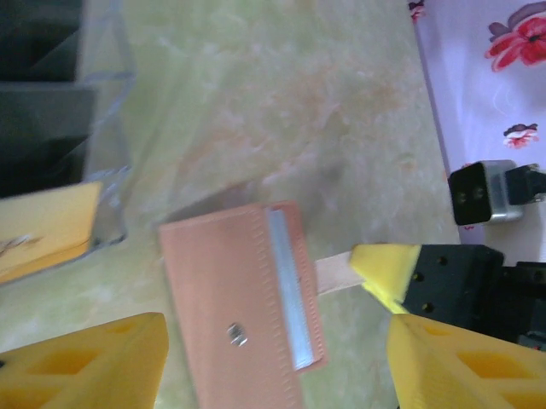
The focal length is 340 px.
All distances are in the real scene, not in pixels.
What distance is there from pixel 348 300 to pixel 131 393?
24.6 centimetres

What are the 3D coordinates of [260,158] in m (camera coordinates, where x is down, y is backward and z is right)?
(-0.033, -0.242, -0.009)

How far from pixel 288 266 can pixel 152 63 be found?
0.464 ft

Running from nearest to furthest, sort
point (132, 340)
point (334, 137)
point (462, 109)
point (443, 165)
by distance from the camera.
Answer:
point (132, 340)
point (334, 137)
point (443, 165)
point (462, 109)

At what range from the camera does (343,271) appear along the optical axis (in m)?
0.209

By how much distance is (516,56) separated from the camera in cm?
49.9

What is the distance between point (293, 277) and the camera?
19.7 centimetres

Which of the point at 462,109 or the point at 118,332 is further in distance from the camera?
the point at 462,109

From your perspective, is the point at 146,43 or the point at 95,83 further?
the point at 146,43

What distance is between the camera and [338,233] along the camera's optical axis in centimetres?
29.8

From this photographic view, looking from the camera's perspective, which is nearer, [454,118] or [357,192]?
[357,192]

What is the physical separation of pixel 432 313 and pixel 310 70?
22.3 centimetres

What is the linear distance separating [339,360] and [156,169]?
210 millimetres

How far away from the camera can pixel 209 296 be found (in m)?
0.176

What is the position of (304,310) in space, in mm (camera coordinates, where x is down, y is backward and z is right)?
(63, -198, 19)

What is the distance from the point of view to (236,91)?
235 mm

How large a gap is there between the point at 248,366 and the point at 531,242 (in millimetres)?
189

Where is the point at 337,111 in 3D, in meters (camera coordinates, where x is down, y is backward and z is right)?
(-0.091, -0.326, 0.063)

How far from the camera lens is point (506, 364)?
0.065 meters

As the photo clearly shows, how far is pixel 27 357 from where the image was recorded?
0.063m

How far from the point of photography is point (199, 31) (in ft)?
0.718

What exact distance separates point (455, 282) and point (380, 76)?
29.8 centimetres

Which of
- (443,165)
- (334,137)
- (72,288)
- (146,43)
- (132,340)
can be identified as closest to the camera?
(132,340)
